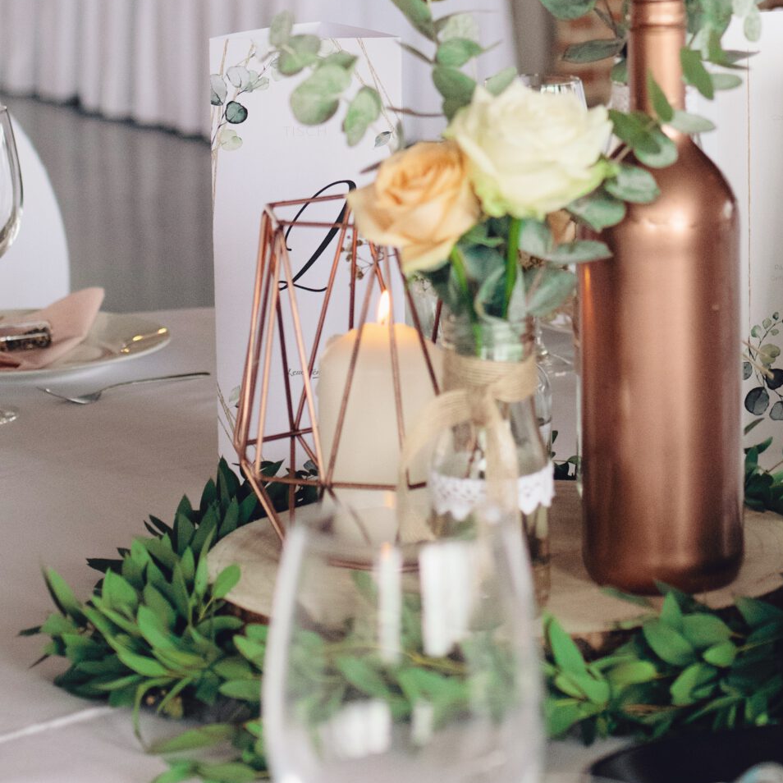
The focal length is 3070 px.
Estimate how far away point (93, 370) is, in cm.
196.3
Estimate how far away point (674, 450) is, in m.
1.404
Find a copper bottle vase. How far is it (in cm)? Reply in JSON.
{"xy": [665, 360], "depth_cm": 140.0}
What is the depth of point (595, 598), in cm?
141.8
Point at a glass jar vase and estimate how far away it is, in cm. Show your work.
Pixel: (495, 437)
Edges: (481, 322), (538, 599)
Size in pixels = √((538 - 481)² + (599 - 322)²) = 283 px
True size ≈ 12.7 cm
Distance = focal length · true size / size in pixels = 3070 · 12.7 / 283 = 137.8 cm
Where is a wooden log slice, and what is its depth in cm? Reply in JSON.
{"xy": [565, 571], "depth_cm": 145.5}
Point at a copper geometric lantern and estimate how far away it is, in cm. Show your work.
Pixel: (298, 339)
Edges: (281, 533), (341, 194)
Size in pixels = √((341 - 281)² + (533 - 194)²) = 344 px
True size ≈ 18.8 cm
Distance = focal length · true size / size in pixels = 3070 · 18.8 / 344 = 167.8 cm
